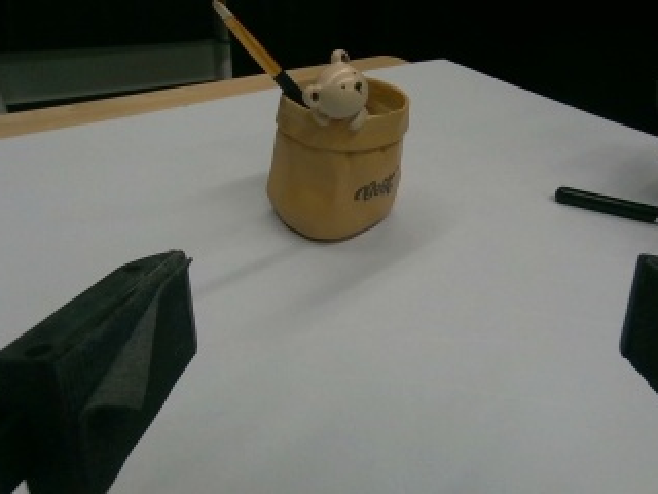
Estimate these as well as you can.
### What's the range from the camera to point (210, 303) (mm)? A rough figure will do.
229 millimetres

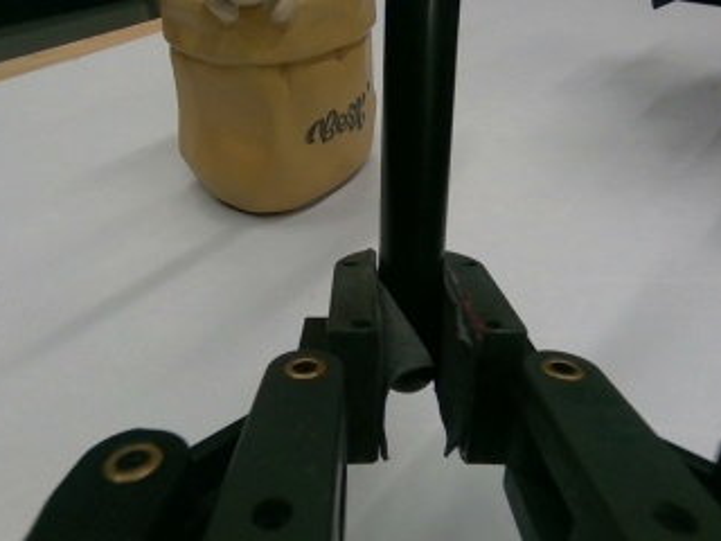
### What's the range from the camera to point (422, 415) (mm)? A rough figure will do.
132 millimetres

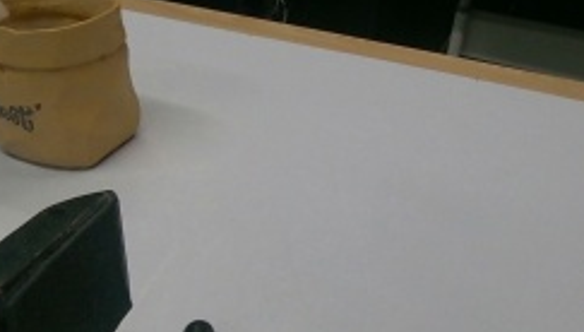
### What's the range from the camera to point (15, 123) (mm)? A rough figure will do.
275 millimetres

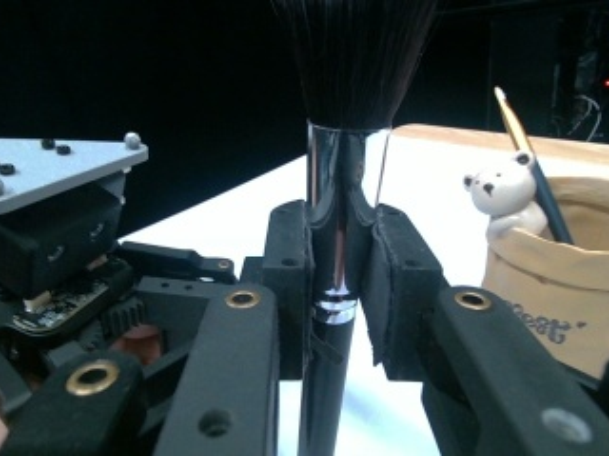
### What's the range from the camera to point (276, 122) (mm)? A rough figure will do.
1281 millimetres

